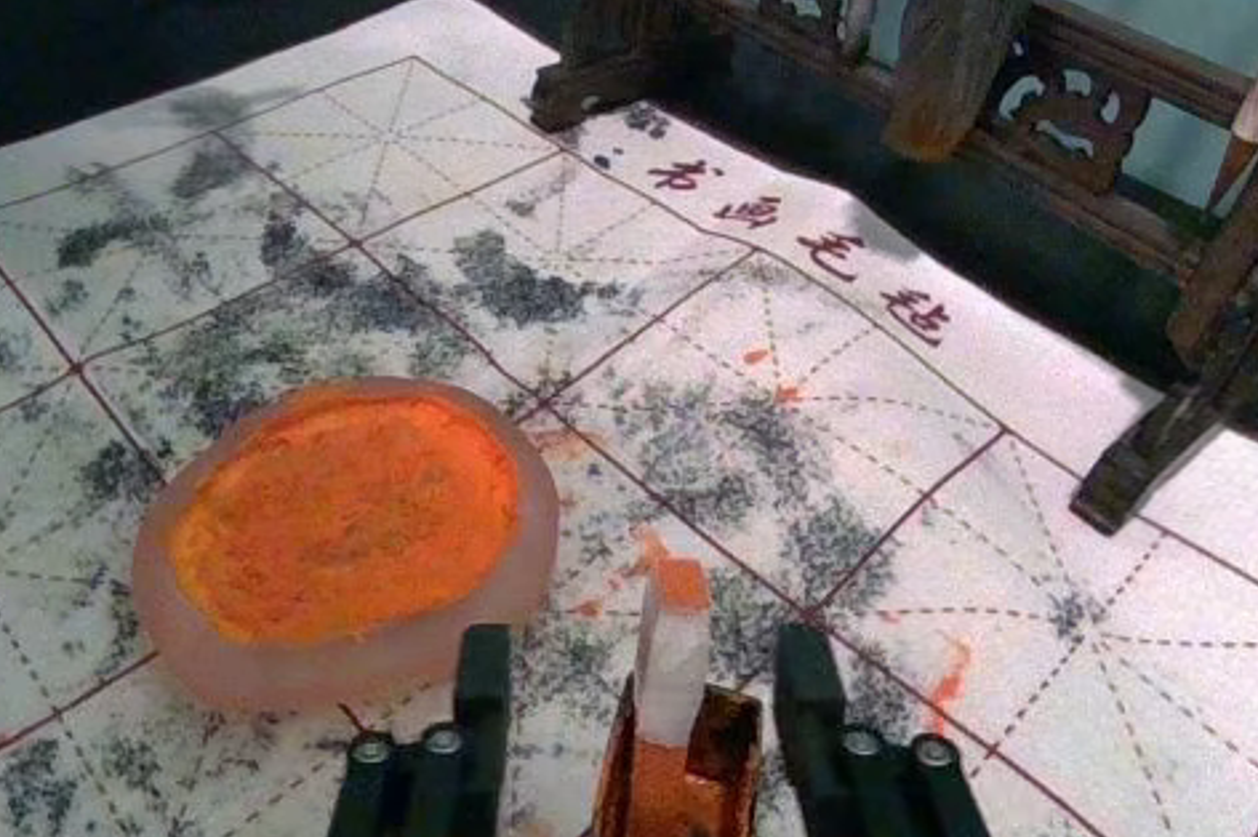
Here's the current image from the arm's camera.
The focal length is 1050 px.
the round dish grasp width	4.1 inches
